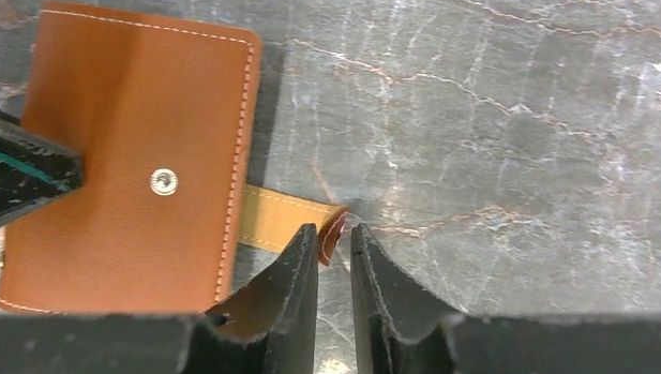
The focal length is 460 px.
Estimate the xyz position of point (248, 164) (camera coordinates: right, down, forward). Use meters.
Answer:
(-0.030, -0.008, 0.169)

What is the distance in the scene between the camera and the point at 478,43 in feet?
0.545

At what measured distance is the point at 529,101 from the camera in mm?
168

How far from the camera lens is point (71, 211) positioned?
0.505 feet

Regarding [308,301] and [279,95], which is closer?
[308,301]

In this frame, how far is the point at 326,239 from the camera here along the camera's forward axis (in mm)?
169

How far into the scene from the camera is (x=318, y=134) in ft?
0.553

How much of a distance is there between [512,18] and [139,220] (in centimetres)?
14.8

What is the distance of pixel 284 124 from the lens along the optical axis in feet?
0.551

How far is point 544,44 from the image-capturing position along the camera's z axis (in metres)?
0.166

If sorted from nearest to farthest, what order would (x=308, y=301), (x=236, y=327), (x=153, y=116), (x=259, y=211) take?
(x=236, y=327) → (x=308, y=301) → (x=153, y=116) → (x=259, y=211)

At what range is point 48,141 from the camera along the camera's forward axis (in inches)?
5.36

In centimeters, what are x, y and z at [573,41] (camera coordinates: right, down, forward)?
(8.9, -5.3, 16.6)

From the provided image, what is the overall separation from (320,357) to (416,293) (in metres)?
0.100

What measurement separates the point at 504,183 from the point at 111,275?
5.58 inches

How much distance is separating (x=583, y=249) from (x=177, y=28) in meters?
0.165

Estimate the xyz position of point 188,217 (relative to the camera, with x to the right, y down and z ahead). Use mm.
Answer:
(-47, 10, 153)

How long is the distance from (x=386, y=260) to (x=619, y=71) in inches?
4.95

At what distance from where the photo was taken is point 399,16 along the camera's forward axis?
16.5cm

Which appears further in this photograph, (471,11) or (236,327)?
(471,11)

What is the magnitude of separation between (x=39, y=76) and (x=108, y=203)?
4.6 centimetres

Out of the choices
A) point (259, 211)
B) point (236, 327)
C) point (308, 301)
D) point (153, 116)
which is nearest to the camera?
point (236, 327)

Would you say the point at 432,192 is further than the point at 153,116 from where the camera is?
Yes
